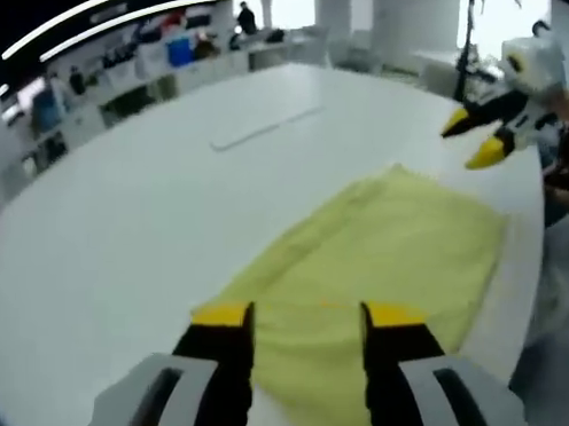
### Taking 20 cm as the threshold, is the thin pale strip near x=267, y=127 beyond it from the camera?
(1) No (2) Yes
2

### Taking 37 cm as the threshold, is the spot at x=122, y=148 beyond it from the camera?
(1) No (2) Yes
2

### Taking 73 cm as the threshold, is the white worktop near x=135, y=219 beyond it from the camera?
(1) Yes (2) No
2

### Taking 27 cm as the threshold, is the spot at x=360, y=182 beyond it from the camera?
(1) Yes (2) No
1

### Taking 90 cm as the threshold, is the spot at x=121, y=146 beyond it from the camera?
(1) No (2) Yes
1

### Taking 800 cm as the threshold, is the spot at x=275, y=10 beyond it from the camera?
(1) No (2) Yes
1

